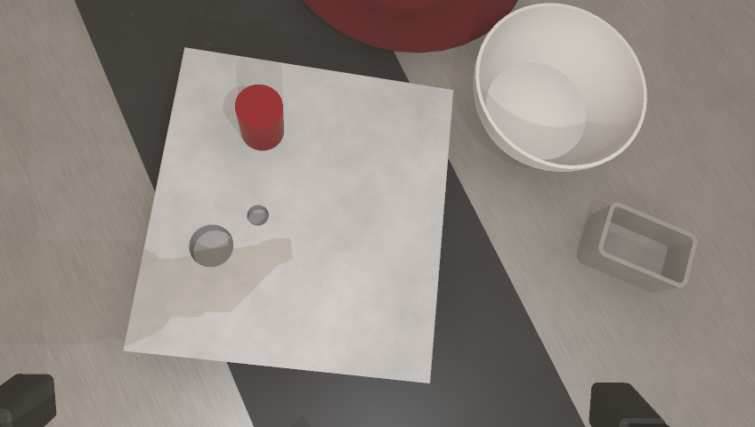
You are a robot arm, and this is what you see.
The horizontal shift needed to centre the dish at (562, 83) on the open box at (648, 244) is 5.3 in.
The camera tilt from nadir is 15°.
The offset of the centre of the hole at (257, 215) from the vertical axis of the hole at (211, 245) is 1.4 in.
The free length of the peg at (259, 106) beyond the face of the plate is 1.6 in.
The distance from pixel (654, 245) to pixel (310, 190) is 11.0 in.
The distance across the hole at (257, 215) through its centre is 0.6 in.
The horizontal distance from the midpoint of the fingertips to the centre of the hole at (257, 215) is 4.2 in.
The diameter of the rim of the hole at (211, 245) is 1.1 in.
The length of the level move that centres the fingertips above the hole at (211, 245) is 3.9 in.
